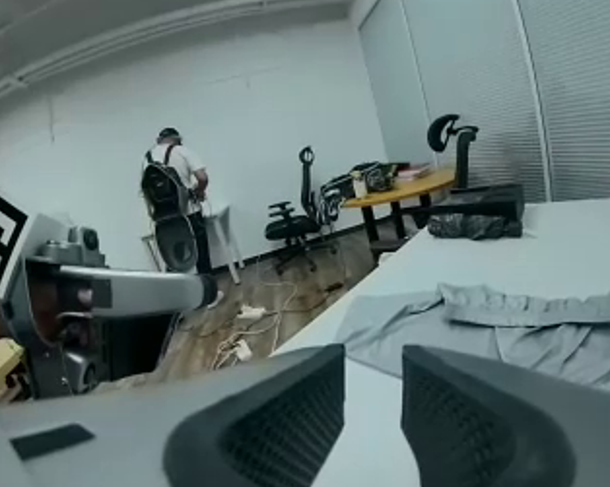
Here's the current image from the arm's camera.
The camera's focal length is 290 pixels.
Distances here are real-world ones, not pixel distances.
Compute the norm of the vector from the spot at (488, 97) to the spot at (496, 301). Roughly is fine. about 1462mm
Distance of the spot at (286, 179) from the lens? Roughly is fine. about 3185mm
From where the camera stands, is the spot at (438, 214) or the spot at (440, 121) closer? the spot at (438, 214)
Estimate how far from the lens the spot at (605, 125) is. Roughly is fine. about 696mm
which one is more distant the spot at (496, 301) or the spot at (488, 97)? the spot at (488, 97)
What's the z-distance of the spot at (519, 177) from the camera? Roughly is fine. about 1287mm
